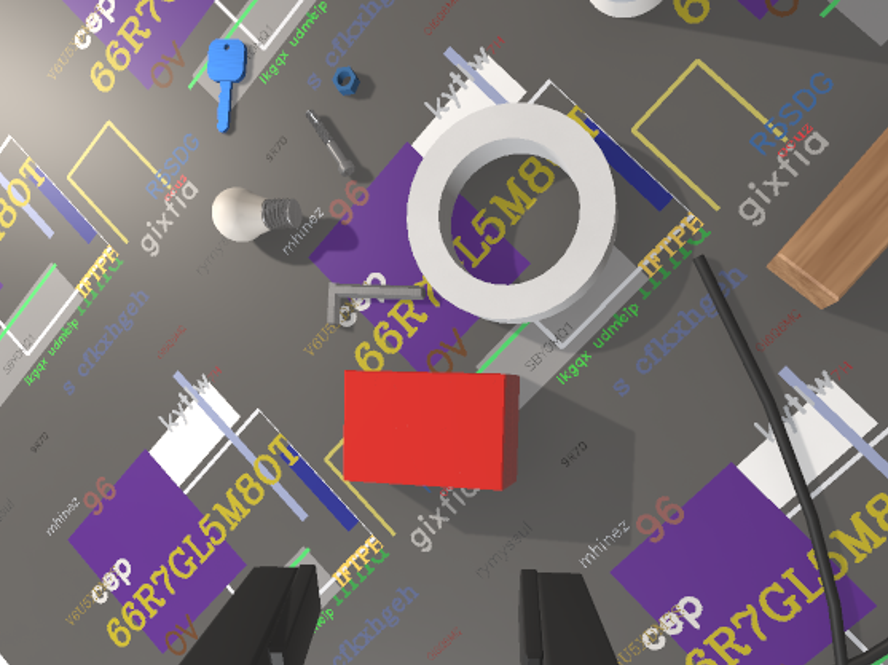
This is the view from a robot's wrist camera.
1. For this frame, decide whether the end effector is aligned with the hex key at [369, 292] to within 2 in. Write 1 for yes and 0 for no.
0
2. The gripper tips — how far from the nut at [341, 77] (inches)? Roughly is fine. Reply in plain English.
About 15 in from the nut at [341, 77].
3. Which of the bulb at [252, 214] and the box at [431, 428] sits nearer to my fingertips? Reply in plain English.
Looks like the box.
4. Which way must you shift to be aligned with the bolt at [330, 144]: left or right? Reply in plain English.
Left, as far as I can tell.
